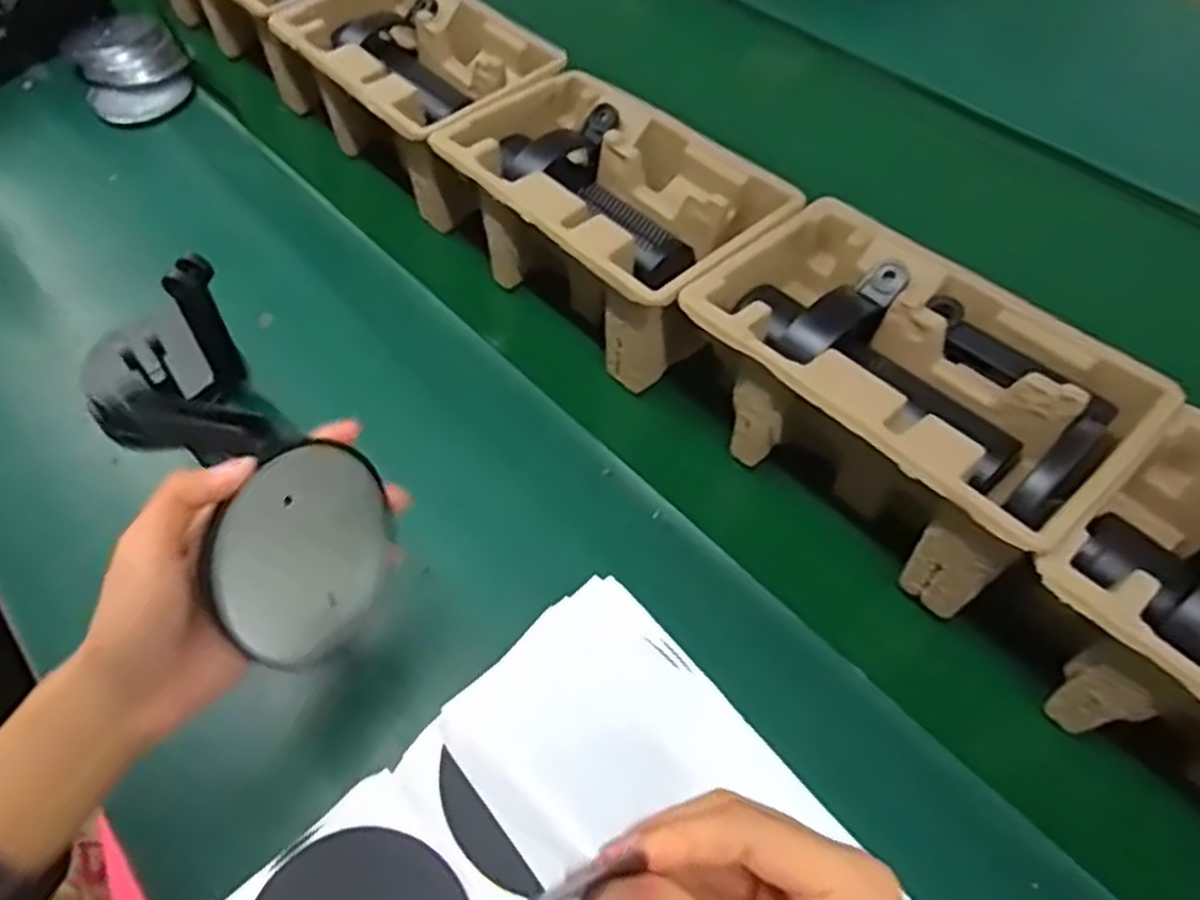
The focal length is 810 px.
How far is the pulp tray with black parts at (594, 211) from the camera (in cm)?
58.4
